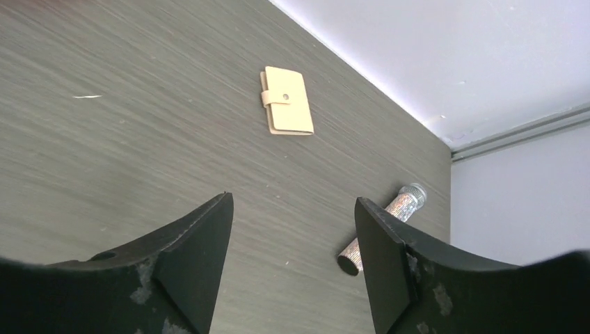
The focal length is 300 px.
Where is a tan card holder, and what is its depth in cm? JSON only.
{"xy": [285, 104], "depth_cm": 46.4}
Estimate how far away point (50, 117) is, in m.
0.30
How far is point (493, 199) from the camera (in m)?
0.64
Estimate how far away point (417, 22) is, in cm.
51.9
